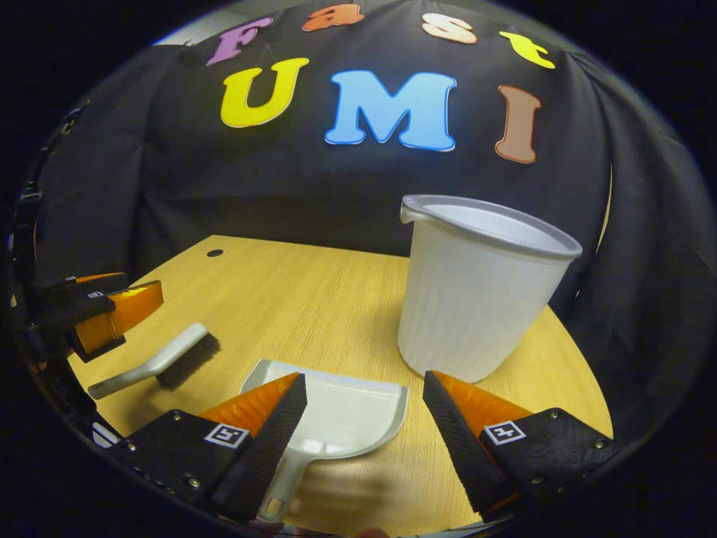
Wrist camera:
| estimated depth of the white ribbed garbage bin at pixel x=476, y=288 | 204 millimetres |
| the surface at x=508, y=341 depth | 227 millimetres |
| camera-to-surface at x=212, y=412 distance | 79 millimetres |
